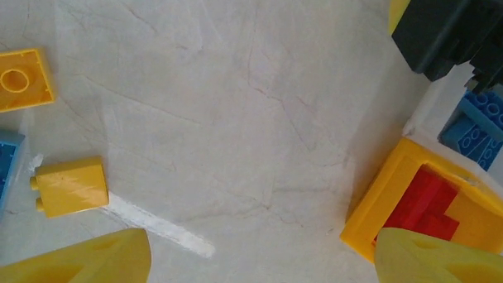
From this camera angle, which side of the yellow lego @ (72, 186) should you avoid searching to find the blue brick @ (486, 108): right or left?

left

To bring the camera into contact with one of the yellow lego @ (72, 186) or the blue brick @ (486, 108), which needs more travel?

the blue brick

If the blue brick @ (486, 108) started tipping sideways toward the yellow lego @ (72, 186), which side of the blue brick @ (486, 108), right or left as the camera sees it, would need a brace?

left

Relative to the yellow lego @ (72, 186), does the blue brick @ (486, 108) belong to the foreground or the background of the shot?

the background

